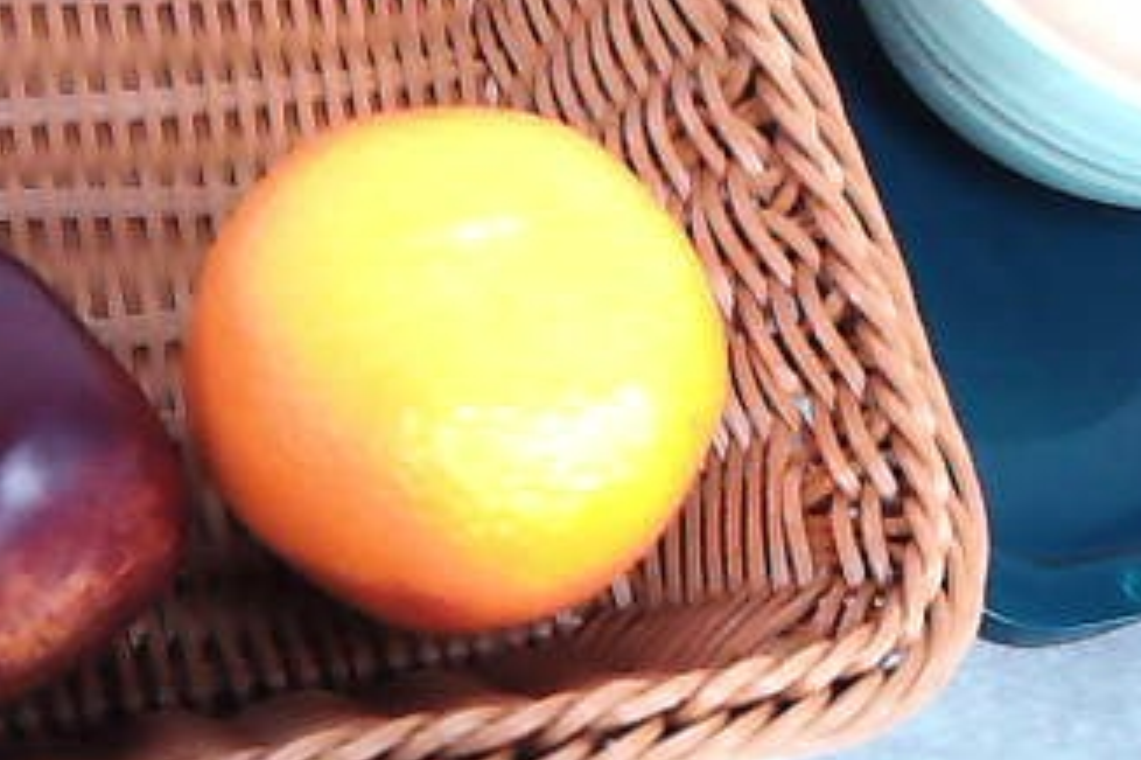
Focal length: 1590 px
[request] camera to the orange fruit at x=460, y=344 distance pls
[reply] Approx. 20.7 centimetres
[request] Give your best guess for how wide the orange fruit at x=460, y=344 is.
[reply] Approx. 7.3 centimetres
